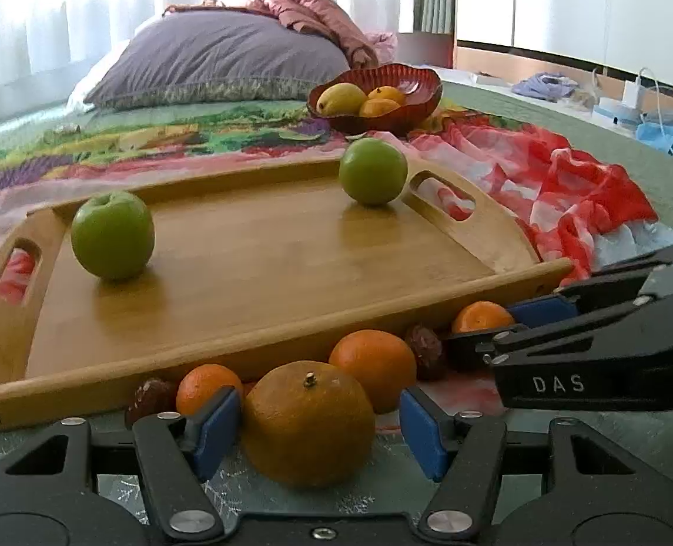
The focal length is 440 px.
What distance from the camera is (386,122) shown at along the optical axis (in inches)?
23.35

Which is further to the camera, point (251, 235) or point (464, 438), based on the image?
point (251, 235)

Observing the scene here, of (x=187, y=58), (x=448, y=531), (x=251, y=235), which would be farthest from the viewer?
(x=187, y=58)

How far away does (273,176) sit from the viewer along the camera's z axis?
0.412m

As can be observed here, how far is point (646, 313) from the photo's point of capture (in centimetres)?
12.3

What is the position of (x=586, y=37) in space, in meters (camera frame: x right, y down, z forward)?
(0.775, -0.732, 1.050)

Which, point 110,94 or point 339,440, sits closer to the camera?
point 339,440

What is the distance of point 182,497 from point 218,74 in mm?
1005

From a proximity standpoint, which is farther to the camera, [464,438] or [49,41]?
[49,41]

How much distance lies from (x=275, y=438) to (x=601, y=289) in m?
0.161

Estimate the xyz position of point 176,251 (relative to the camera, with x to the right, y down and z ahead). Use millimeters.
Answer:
(-114, -16, 298)

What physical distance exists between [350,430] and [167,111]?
3.009 ft

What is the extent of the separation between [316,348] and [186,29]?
104.2 centimetres

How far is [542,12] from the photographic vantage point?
1.159 m

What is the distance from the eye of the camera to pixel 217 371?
173 millimetres

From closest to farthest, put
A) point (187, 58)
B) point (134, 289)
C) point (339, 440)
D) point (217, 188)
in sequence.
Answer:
point (339, 440)
point (134, 289)
point (217, 188)
point (187, 58)

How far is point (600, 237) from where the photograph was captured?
342 millimetres

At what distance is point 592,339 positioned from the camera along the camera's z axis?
0.418 feet

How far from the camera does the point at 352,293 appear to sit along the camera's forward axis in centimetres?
26.0

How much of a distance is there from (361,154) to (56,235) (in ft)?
0.867

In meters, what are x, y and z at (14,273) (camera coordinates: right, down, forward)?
(-0.247, -0.002, 0.272)

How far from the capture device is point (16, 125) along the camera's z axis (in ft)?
3.281

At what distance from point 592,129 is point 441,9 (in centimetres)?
121.0
